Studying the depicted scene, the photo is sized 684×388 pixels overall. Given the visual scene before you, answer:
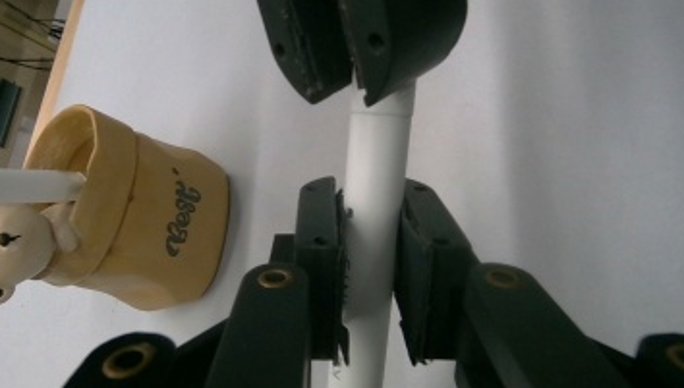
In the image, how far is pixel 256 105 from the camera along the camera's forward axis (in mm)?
234

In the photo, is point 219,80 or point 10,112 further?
point 10,112

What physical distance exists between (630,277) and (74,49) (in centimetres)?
49.3

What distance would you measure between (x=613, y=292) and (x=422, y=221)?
8.2 centimetres

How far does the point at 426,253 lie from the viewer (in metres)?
0.073

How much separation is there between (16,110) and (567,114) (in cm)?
158.8

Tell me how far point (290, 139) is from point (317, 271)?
14.7 cm

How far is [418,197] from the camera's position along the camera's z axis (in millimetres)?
89

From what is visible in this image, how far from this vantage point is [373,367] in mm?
87

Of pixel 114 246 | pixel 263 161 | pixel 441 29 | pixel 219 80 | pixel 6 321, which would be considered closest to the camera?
pixel 441 29

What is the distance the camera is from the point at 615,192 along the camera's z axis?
0.133 metres

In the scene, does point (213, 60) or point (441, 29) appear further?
point (213, 60)

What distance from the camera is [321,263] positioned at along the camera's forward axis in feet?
0.236

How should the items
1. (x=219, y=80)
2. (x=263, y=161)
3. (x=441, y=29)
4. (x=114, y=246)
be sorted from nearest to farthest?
1. (x=441, y=29)
2. (x=114, y=246)
3. (x=263, y=161)
4. (x=219, y=80)

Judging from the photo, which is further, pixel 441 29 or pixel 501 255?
pixel 501 255

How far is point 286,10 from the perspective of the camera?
7.5 centimetres

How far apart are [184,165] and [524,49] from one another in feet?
0.501

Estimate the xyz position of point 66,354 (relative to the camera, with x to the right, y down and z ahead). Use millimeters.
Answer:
(-179, 104, 261)

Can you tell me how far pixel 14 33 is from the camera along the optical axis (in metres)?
1.273

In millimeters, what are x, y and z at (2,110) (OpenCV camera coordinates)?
(-1049, -257, 1219)

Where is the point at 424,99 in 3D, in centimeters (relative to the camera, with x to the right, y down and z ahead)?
(3.4, -4.0, 17.7)

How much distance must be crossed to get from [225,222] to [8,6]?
62.53 inches

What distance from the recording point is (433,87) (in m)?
0.177
